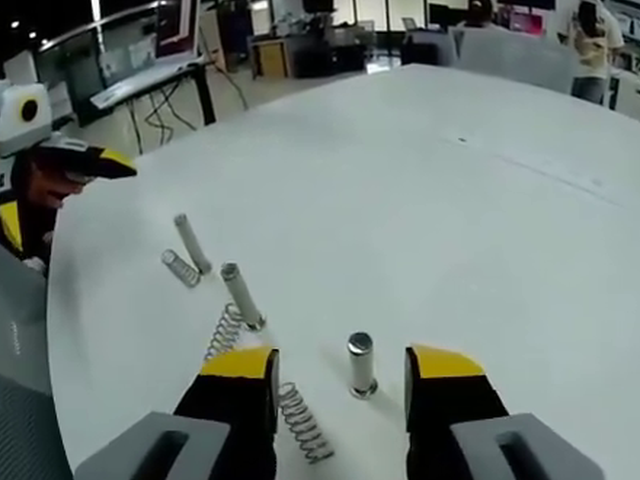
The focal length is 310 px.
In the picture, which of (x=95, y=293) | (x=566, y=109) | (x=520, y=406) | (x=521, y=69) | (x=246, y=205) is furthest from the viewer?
(x=521, y=69)

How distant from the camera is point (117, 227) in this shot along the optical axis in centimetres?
35.1

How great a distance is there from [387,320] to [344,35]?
232.18 inches

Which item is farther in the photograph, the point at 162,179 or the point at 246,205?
the point at 162,179

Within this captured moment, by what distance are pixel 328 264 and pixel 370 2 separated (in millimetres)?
6465

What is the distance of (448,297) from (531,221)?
0.450ft

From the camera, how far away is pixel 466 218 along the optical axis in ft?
0.900

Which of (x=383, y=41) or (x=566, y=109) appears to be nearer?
(x=566, y=109)

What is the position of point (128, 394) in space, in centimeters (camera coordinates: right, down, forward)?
(-13.8, 11.4, 17.1)

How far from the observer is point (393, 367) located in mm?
176

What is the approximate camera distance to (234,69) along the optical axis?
5087 millimetres

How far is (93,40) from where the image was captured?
3628 mm

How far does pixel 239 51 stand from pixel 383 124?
5930 millimetres

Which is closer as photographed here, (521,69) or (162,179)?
(162,179)

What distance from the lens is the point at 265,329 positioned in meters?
0.212

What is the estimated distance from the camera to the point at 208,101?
824mm

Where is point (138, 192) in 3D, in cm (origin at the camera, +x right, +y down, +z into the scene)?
(-28.6, -6.9, 42.3)

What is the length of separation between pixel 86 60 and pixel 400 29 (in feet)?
19.714

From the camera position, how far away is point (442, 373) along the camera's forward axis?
0.278 ft

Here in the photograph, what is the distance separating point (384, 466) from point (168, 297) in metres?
0.214

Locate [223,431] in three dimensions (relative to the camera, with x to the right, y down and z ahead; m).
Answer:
(-0.024, 0.047, 0.063)

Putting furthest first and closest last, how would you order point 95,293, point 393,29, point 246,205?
point 393,29
point 246,205
point 95,293

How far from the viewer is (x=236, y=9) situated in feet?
15.240
